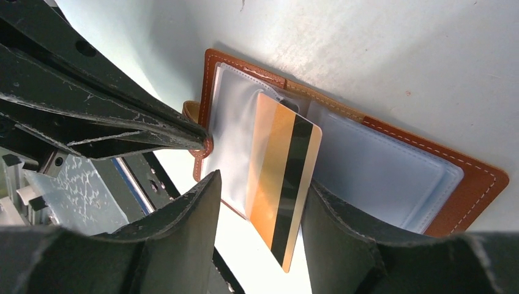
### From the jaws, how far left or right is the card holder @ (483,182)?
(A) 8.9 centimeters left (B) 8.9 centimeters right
(B) 8.9 centimeters right

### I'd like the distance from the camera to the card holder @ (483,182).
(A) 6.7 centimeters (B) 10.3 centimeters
(B) 10.3 centimeters

